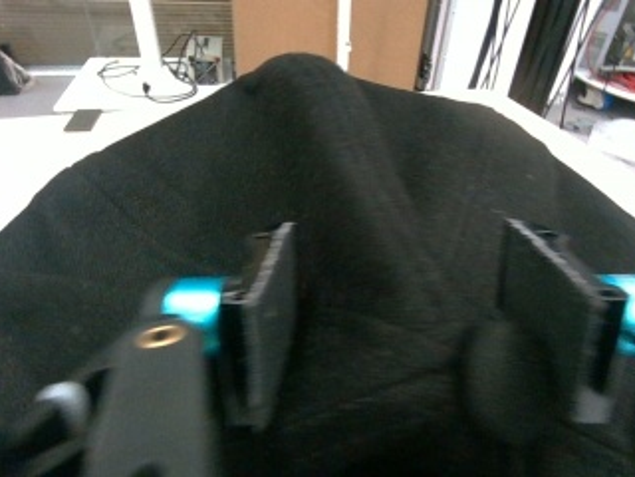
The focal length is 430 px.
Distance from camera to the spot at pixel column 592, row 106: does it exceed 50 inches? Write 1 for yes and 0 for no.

1

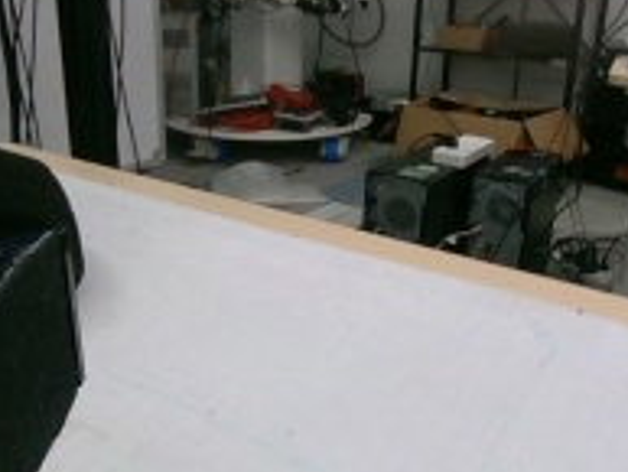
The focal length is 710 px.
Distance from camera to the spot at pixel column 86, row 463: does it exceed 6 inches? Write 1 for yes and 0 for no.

1

